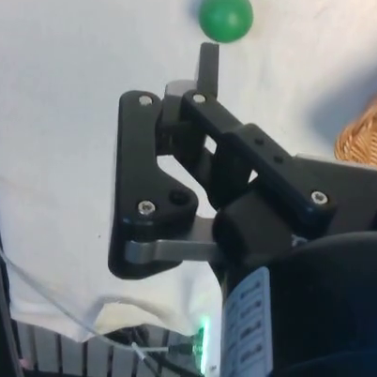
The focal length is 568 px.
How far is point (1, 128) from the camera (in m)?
0.588
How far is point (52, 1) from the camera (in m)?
0.487
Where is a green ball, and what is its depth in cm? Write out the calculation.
Location: (226, 13)
Opposite edges: (199, 23), (251, 5)
Apparent size = √((251 - 199)² + (23 - 5)²) = 55 px
True size ≈ 4.4 cm
Distance = focal length × true size / apparent size = 568 × 4.4 / 55 = 45.4 cm
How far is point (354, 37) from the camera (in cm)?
49.6
